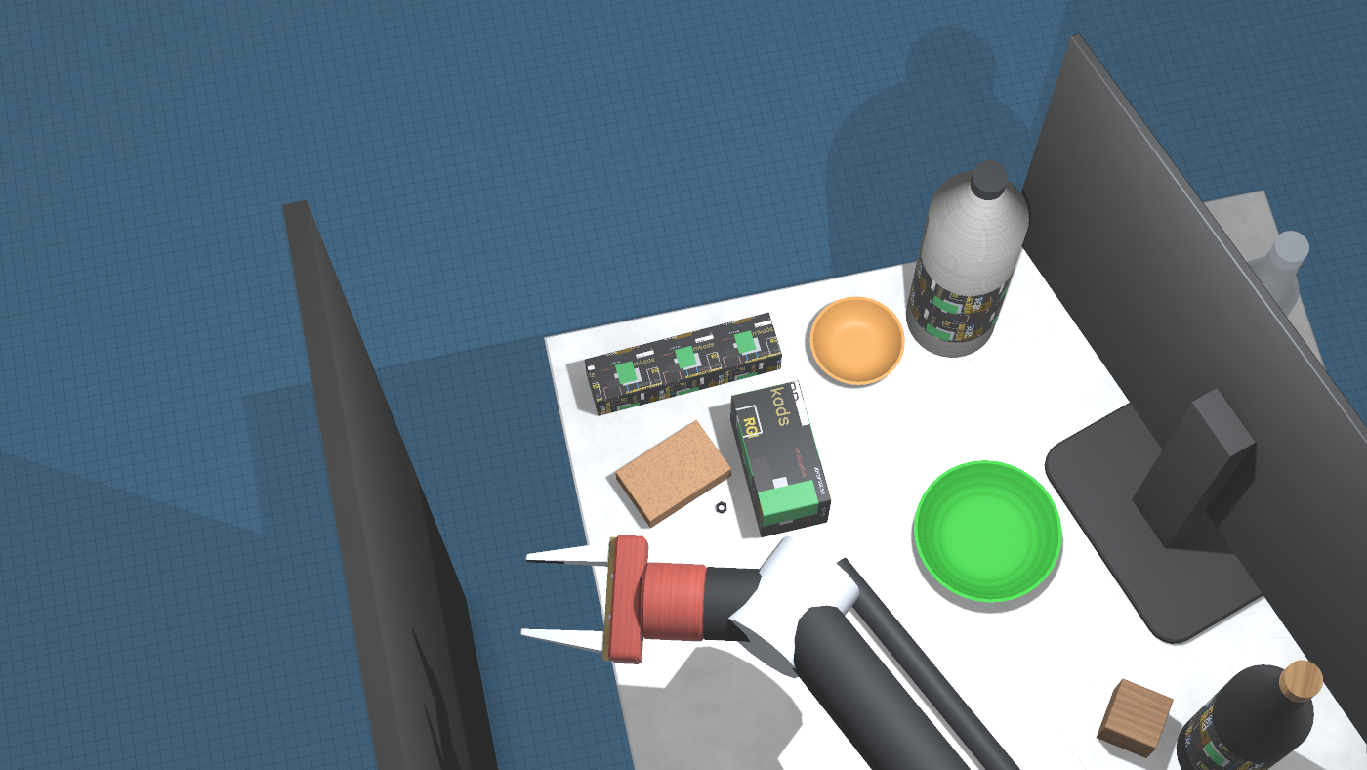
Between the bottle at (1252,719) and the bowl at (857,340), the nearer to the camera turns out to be the bottle.
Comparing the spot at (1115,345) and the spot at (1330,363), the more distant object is the spot at (1330,363).
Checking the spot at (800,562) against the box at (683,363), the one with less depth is the spot at (800,562).
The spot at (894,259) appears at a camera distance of 3.13 meters.
